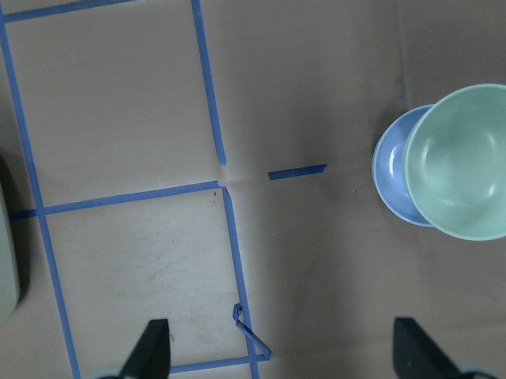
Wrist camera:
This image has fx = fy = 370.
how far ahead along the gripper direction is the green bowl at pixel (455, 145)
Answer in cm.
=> That'd be 28.0 cm.
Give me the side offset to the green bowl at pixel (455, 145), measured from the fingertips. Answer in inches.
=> 8.8 in right.
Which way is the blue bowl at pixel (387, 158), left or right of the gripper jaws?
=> From what I can see, right.
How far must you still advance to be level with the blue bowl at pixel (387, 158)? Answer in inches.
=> Around 11.2 in to go.
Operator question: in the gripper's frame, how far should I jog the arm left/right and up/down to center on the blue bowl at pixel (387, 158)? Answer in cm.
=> Move 14.6 cm right and 6.7 cm up.
